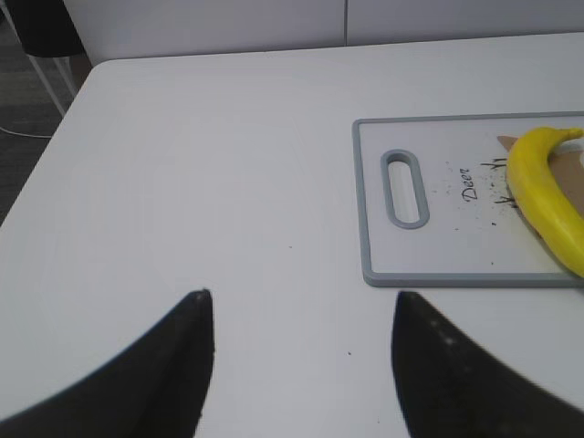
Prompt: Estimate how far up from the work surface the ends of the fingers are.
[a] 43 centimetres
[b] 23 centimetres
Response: b

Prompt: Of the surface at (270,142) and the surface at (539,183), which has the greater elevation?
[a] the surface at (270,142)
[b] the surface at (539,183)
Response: b

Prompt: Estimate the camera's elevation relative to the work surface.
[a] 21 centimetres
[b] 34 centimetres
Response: b

